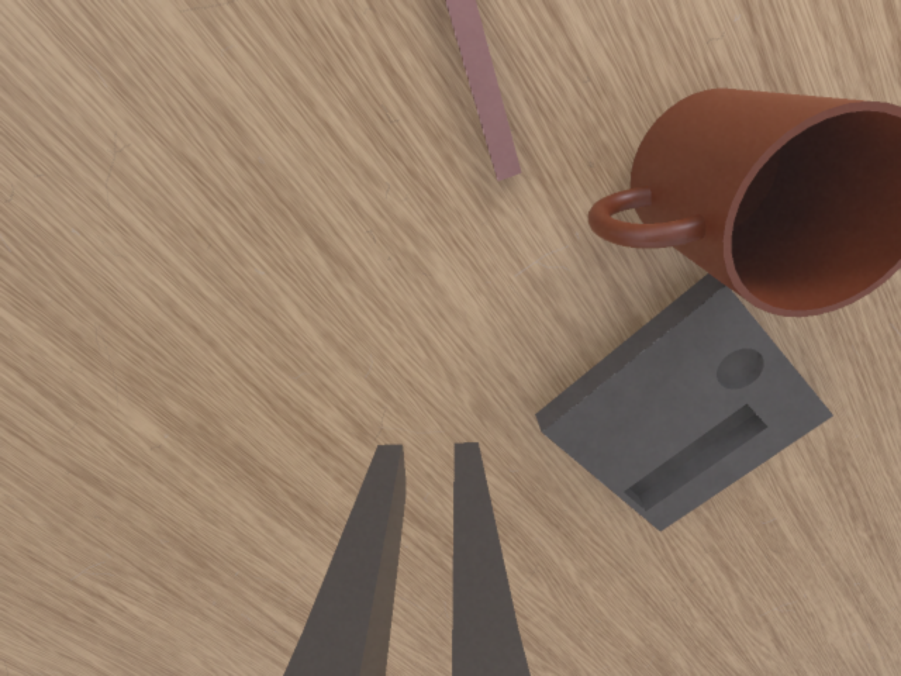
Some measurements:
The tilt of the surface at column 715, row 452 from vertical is 3 degrees.
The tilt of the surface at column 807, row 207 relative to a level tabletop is 90 degrees.
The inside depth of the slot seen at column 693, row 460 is 1.5 centimeters.
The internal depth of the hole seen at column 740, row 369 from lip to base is 0.6 centimeters.
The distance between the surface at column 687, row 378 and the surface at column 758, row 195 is 11.0 centimeters.
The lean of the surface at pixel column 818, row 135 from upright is 0 degrees.
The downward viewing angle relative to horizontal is 63 degrees.
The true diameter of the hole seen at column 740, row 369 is 2.9 centimeters.
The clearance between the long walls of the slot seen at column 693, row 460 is 2.7 centimeters.
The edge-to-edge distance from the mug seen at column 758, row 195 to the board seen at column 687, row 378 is 1.9 centimeters.
